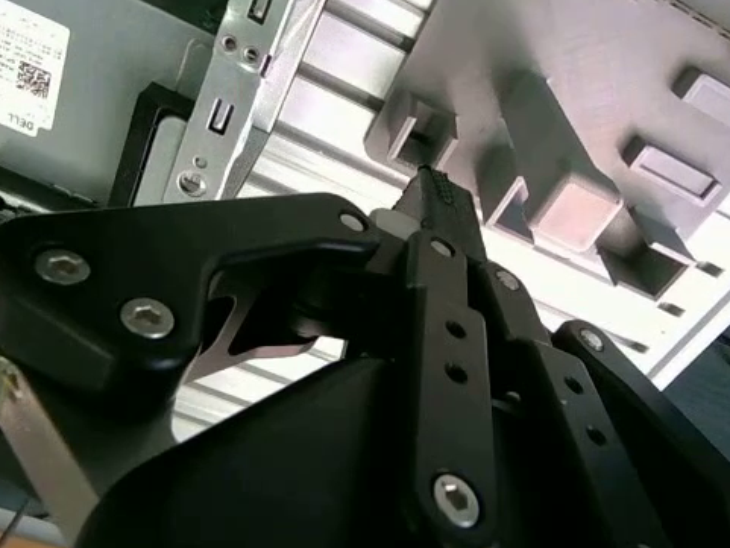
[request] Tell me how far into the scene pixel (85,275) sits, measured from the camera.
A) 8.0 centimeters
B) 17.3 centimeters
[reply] A) 8.0 centimeters
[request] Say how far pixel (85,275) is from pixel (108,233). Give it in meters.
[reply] 0.010 meters.
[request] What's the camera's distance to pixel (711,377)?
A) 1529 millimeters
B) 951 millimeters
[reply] A) 1529 millimeters
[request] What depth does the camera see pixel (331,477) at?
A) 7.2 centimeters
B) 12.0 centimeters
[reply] A) 7.2 centimeters
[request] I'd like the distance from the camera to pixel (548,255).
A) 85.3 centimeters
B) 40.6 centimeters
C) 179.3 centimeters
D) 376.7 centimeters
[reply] B) 40.6 centimeters
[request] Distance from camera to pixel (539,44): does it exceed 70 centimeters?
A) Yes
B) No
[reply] B) No
